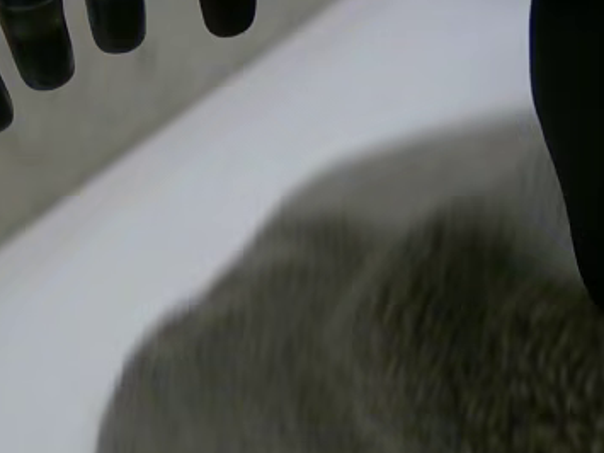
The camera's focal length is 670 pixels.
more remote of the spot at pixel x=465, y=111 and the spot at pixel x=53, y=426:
the spot at pixel x=465, y=111
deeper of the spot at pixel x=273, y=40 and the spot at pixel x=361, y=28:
the spot at pixel x=273, y=40
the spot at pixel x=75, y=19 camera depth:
66.7 centimeters
